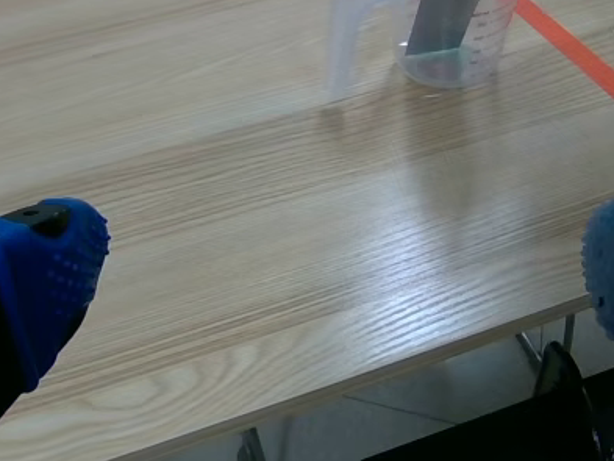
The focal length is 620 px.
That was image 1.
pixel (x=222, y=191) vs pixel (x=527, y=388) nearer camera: pixel (x=222, y=191)
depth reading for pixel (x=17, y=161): 42 centimeters
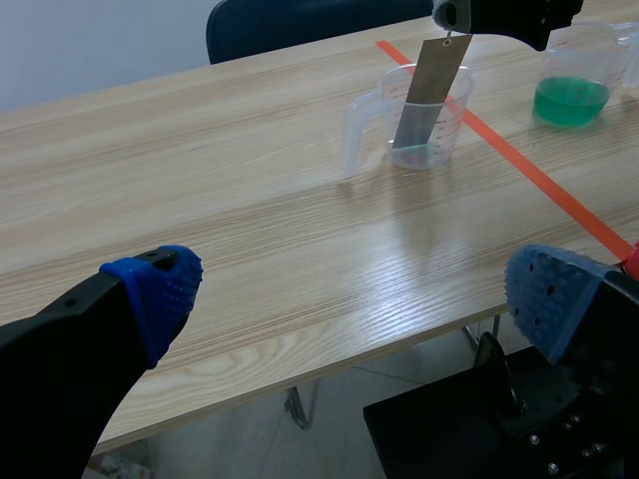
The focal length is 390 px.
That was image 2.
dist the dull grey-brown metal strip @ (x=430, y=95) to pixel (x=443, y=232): 13 centimeters
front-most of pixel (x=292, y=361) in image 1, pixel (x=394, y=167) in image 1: pixel (x=292, y=361) in image 1
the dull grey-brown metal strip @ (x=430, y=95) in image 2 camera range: 37 centimeters
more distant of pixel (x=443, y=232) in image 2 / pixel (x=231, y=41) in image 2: pixel (x=231, y=41) in image 2
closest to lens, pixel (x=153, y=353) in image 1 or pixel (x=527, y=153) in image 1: pixel (x=153, y=353) in image 1
